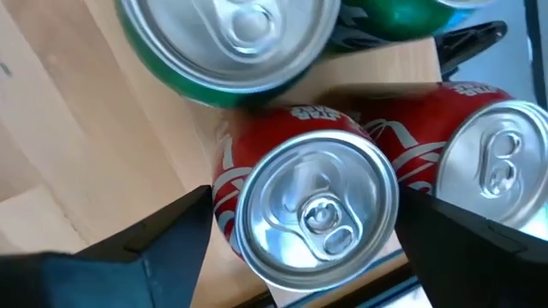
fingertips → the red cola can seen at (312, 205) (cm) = 2.4
